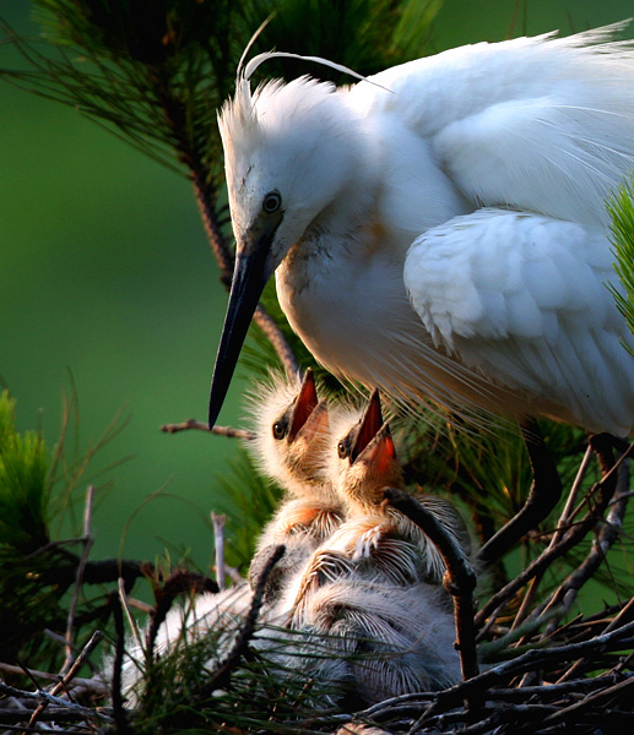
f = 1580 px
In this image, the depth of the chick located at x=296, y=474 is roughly 0.80 metres.
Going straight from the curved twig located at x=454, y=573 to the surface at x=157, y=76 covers 0.32 metres.
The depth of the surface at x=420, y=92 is 0.73 metres.
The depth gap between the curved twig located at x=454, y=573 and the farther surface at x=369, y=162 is 0.19 metres.
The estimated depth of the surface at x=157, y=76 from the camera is 0.75 metres.
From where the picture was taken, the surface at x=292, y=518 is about 0.76 metres away.
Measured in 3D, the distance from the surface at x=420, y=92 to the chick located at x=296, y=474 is 0.20 metres.
